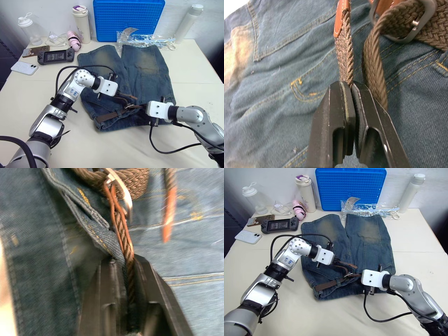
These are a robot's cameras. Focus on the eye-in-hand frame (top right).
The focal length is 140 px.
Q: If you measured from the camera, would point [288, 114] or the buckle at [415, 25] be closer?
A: buckle at [415, 25]
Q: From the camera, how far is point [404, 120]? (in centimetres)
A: 10.3
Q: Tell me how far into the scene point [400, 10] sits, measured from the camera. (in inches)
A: 3.5
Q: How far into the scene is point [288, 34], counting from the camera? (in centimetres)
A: 19.8
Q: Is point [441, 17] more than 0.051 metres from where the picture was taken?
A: yep
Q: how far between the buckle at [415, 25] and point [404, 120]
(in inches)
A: 2.7
